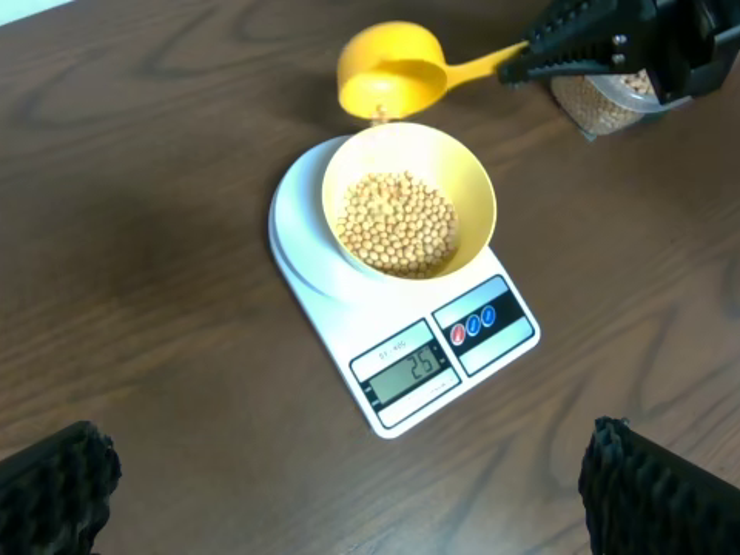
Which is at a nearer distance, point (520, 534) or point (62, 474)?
point (62, 474)

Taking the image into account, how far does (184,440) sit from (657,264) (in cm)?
41.5

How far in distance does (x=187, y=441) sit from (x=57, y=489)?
285mm

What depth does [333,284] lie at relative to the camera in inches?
14.30

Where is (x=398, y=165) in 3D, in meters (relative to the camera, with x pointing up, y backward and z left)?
(0.087, -0.390, -0.022)

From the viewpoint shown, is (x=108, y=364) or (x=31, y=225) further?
(x=31, y=225)

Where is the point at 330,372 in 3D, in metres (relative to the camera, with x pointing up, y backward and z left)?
(-0.071, -0.373, 0.030)

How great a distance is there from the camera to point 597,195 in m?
0.463

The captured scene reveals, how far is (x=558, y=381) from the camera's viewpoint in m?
0.397

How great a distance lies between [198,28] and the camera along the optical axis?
463 millimetres

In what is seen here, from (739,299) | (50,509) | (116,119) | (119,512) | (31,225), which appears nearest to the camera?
(50,509)

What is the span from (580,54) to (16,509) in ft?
1.004

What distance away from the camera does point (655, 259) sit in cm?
44.9

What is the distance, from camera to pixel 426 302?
0.379m

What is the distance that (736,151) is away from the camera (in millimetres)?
505

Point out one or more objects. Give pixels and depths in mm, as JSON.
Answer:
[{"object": "bright yellow scoop", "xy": [387, 70], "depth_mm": 279}, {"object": "white scale", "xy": [406, 347], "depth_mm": 367}, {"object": "pale yellow bowl", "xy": [407, 201], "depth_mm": 380}]

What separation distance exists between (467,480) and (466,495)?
0.010 metres

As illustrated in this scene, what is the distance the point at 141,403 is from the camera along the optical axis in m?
0.346
